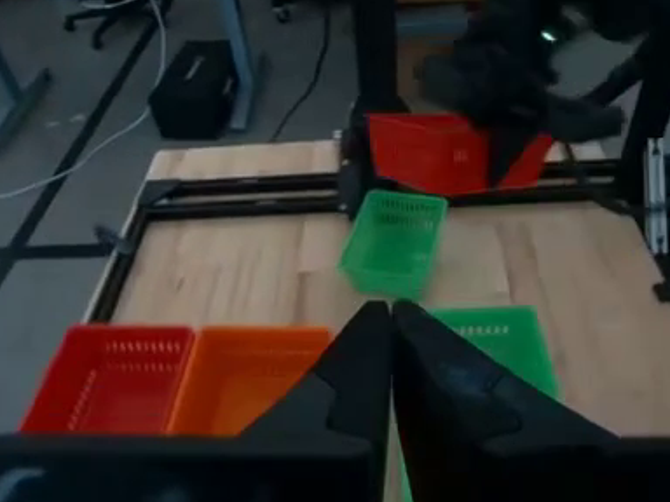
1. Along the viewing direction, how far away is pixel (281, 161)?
3.1 ft.
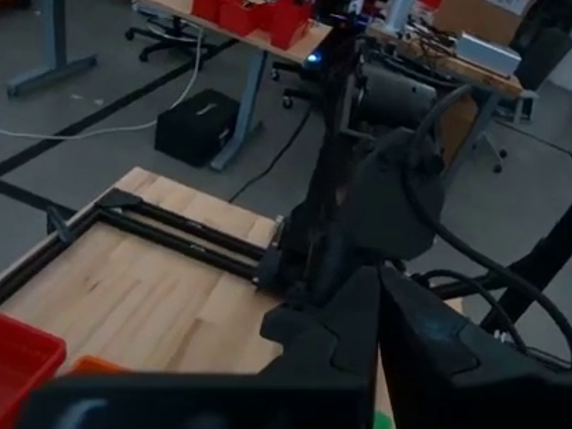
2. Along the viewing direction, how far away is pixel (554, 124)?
16.4 ft.
